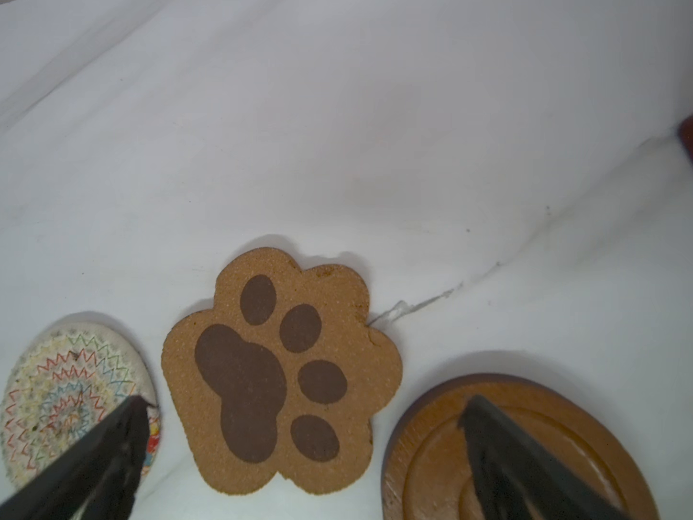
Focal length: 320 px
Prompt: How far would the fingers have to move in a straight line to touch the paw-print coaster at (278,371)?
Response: Approximately 75 mm

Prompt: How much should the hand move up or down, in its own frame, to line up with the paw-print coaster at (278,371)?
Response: Down 48 mm

